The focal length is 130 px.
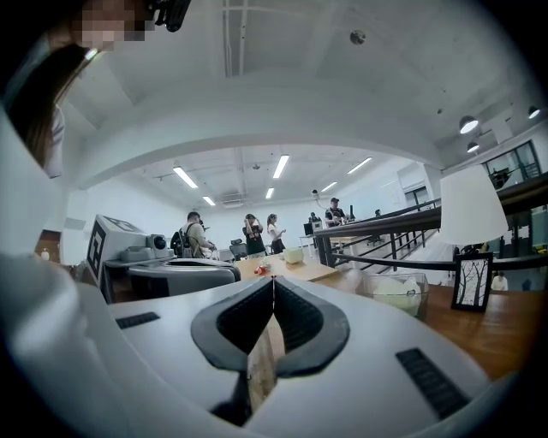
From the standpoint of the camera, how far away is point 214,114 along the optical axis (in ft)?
3.98

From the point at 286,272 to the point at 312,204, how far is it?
5201 millimetres

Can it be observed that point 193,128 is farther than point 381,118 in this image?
No

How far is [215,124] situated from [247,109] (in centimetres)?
42.9

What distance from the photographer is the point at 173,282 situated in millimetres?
82

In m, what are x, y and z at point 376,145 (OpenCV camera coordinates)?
(1.768, -1.253, 1.765)

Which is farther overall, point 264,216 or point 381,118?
point 264,216

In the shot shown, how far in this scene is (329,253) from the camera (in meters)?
1.13

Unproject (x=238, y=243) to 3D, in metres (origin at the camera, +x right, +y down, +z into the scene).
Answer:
(-1.034, 0.760, 3.522)

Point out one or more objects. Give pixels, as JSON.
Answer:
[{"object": "holder", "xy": [396, 293]}]

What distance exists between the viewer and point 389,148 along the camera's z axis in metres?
1.87

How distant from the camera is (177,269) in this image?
9.0 cm

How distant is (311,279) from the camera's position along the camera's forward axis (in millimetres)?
711

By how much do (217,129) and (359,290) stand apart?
5.761ft

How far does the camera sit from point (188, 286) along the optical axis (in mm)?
85

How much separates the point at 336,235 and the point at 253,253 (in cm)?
184.2

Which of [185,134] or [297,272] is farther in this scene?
[185,134]

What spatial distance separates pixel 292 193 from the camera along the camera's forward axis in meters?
5.64
